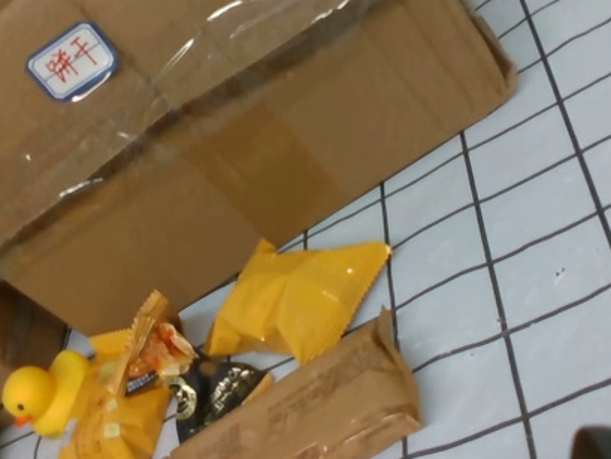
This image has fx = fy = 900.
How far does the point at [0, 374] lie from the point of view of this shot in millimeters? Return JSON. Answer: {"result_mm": 515}
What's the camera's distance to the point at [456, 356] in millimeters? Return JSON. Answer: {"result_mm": 375}
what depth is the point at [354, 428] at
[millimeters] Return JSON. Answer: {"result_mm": 359}
